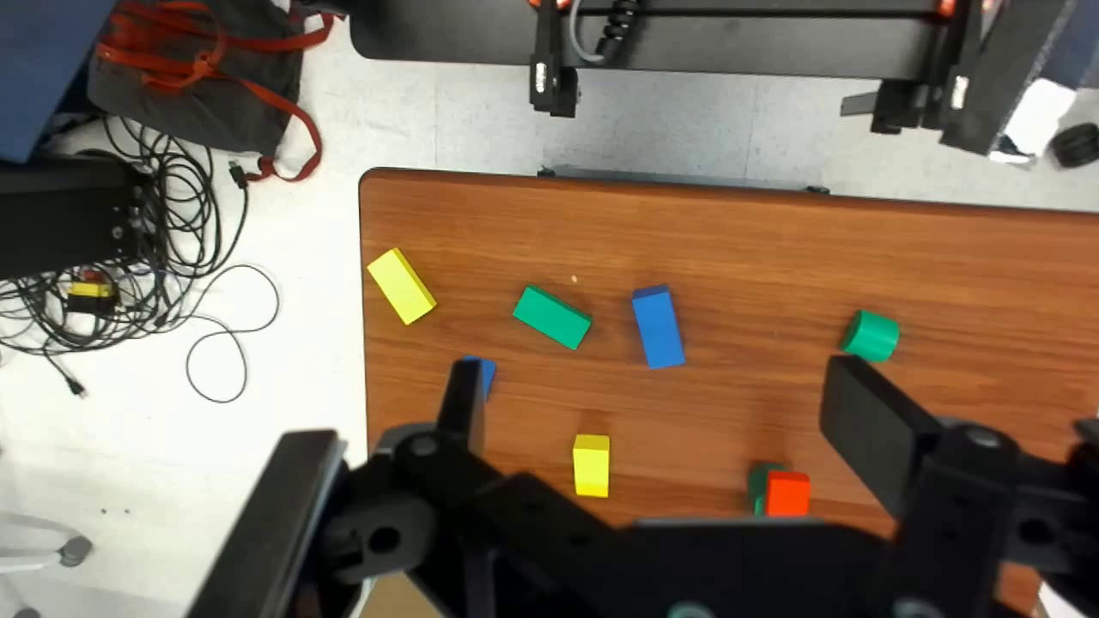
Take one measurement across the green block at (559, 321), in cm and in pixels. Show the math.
Real span ≈ 6.1 cm
Edge pixels: (520, 299), (583, 335)
Span in pixels = √((583 − 520)² + (335 − 299)²) = 73 px
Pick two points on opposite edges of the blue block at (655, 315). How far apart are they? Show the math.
Real span ≈ 6.5 cm
Edge pixels: (648, 288), (668, 366)
Span in pixels = √((668 − 648)² + (366 − 288)²) = 81 px
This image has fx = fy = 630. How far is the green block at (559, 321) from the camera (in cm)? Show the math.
Distance from the camera = focal length × real span / span in pixels = 630 × 6.1 / 73 = 52.6 cm
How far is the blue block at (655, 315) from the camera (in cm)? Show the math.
Distance from the camera = focal length × real span / span in pixels = 630 × 6.5 / 81 = 50.6 cm
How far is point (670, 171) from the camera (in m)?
1.194
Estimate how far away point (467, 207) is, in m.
0.530
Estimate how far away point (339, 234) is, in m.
1.412
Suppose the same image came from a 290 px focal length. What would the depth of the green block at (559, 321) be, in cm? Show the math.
Distance from the camera = focal length × real span / span in pixels = 290 × 6.1 / 73 = 24.2 cm
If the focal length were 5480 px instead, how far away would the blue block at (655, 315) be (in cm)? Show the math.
Distance from the camera = focal length × real span / span in pixels = 5480 × 6.5 / 81 = 439.8 cm
